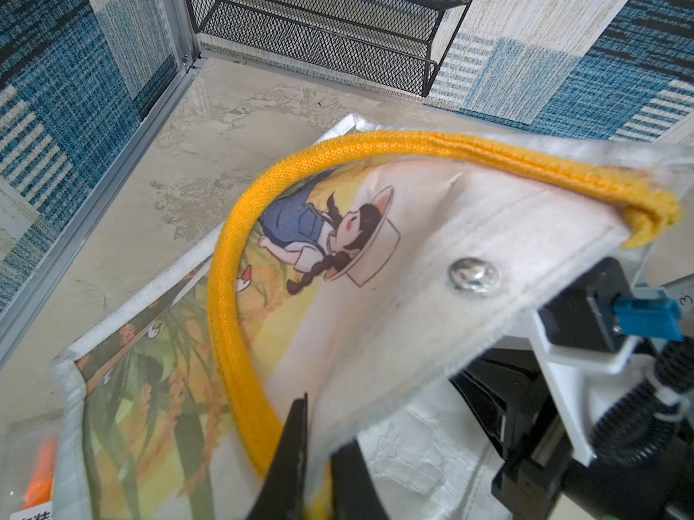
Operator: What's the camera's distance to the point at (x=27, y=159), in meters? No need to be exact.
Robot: about 0.29 meters
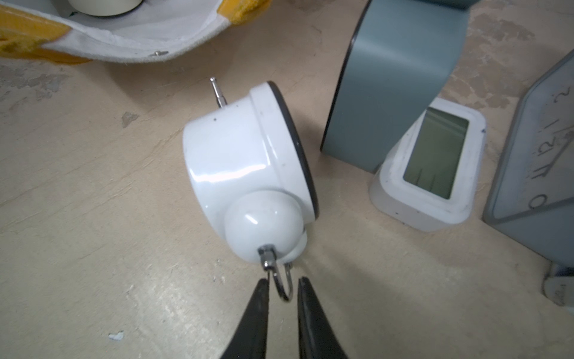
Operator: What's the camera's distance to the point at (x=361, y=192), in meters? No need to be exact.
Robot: about 0.16 meters
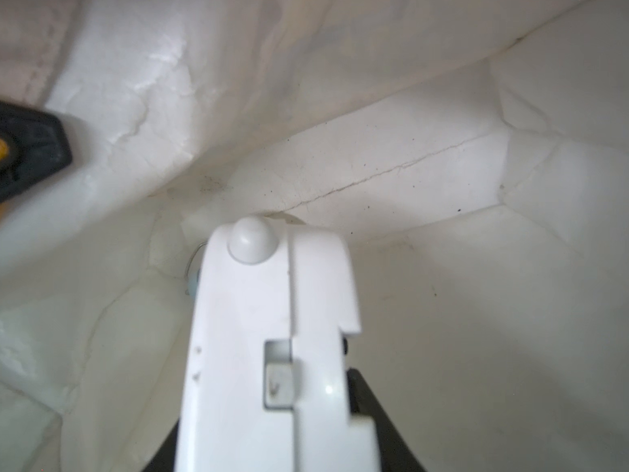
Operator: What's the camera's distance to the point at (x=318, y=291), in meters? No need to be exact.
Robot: about 0.07 meters
